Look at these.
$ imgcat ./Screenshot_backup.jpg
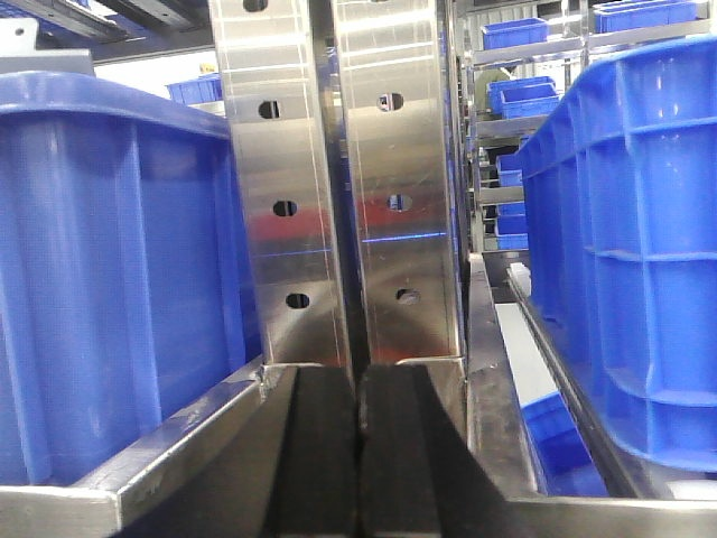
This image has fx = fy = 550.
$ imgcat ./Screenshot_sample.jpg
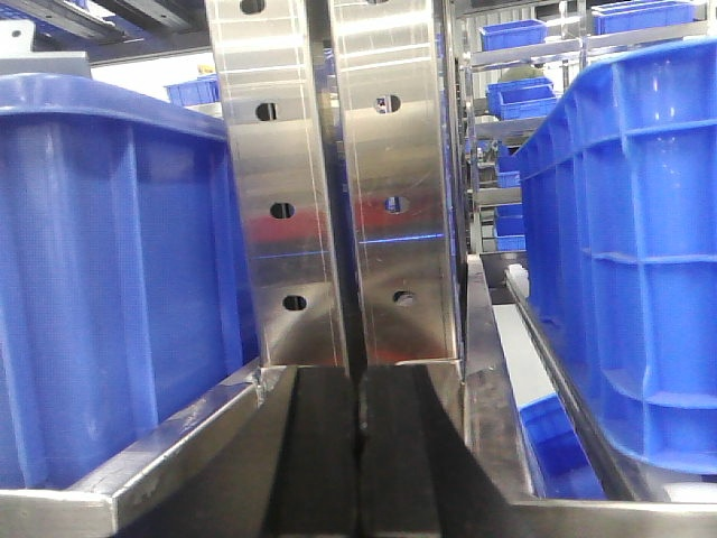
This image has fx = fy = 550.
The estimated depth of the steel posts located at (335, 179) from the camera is 29.7cm.
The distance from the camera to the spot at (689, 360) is 23.3cm.
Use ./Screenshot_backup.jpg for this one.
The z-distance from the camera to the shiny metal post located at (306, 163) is 28.5cm.
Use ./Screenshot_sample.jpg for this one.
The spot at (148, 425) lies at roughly 27.8cm from the camera.
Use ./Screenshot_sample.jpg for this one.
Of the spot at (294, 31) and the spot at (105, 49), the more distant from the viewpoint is the spot at (105, 49).
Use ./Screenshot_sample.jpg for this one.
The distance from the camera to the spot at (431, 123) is 26.9cm.
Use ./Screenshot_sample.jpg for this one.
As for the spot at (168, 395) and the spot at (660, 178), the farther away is the spot at (168, 395).
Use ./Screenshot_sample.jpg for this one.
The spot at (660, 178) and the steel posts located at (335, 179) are 15.0cm apart.
